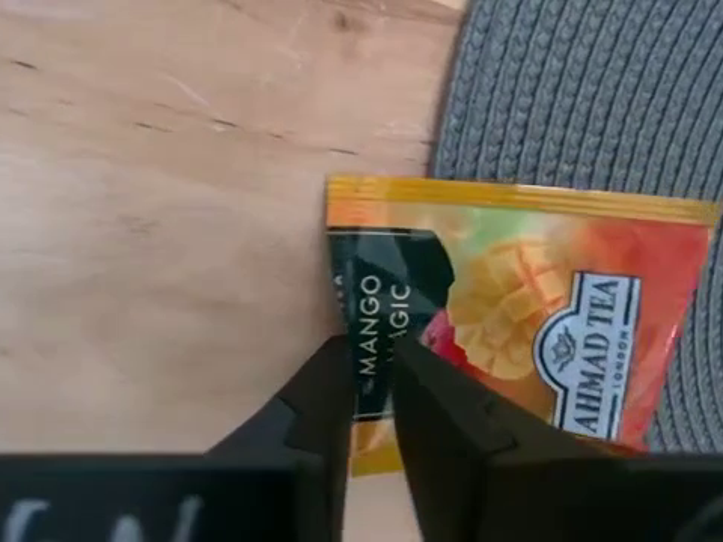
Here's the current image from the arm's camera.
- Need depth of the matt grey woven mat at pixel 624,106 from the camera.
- Roughly 11.8 cm from the viewpoint.
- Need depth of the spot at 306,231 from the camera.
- Roughly 9.8 cm from the viewpoint.
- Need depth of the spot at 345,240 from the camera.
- Roughly 9.6 cm from the viewpoint.
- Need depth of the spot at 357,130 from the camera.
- Roughly 10.0 cm from the viewpoint.
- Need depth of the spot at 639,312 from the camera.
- Roughly 11.4 cm from the viewpoint.
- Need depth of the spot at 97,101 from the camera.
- Roughly 8.3 cm from the viewpoint.
